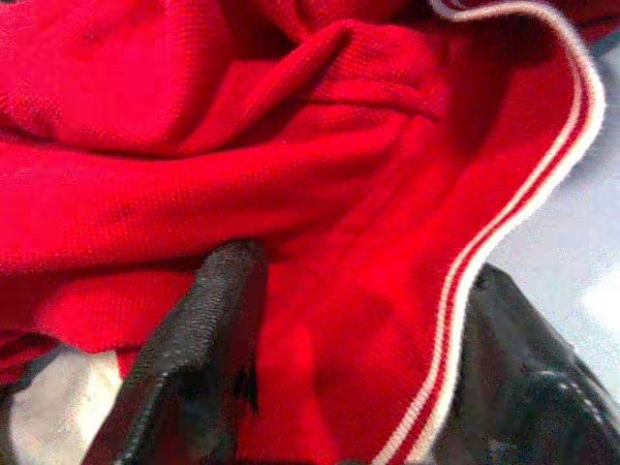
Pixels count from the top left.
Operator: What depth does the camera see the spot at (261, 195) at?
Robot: around 89 millimetres
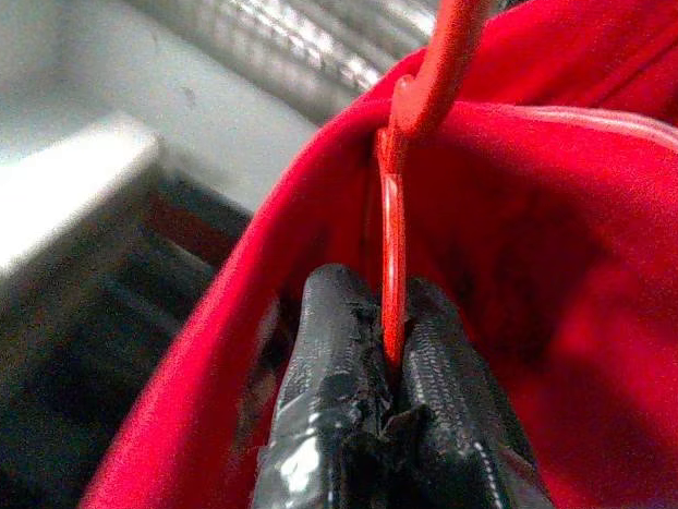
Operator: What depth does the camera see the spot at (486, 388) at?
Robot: around 63 millimetres
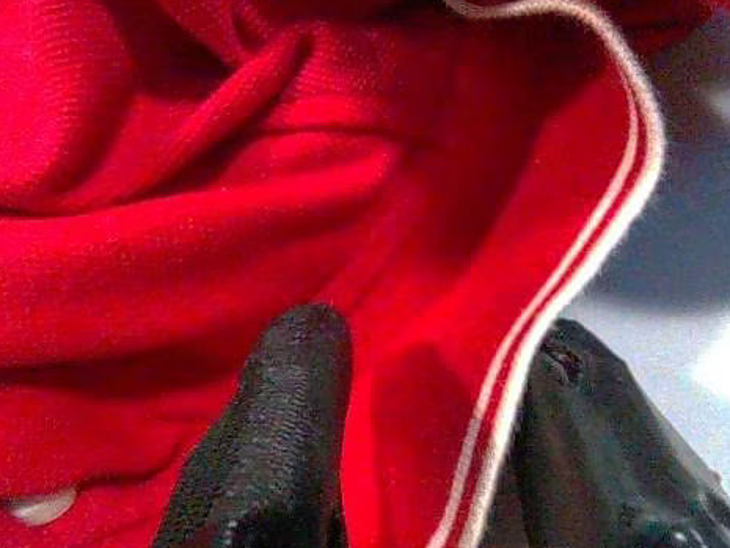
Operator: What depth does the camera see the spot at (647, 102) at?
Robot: around 82 millimetres
